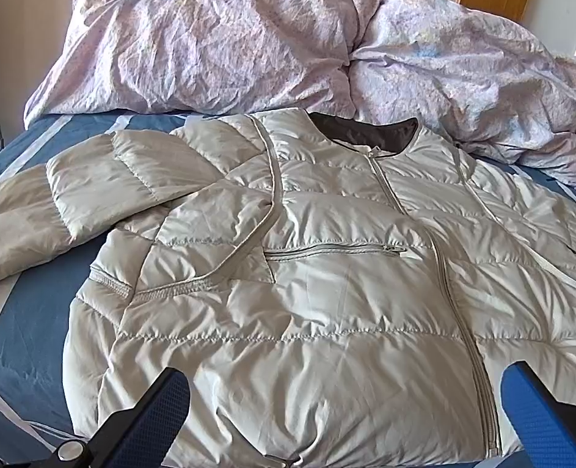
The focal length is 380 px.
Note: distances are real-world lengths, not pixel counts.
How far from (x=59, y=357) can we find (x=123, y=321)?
7.0cm

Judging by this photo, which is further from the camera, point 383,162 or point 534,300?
point 383,162

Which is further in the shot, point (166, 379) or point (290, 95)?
point (290, 95)

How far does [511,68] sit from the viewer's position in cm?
61.5

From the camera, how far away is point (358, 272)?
0.976 feet

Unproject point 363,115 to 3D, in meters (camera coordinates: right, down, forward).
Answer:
(0.132, -0.218, 0.652)

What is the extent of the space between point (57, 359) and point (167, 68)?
0.506 metres

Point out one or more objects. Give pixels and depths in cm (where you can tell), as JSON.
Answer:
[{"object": "bed", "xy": [11, 352]}, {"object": "dark brown neckline", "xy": [365, 135], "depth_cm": 59.6}, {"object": "zipped chest pocket", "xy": [332, 249], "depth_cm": 32.6}, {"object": "jacket", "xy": [322, 303], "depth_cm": 27.3}]

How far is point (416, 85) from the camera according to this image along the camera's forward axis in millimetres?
626

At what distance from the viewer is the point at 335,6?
0.604 m

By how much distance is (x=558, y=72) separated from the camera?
2.032 ft

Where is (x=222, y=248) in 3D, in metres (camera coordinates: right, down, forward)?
(-0.057, 0.012, 0.323)

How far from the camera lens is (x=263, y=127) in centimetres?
55.5

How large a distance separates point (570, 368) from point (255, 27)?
65.3 centimetres

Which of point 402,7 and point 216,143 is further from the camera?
point 402,7

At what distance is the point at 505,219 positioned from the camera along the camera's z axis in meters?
0.453

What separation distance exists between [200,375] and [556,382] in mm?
271

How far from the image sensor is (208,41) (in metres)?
0.580
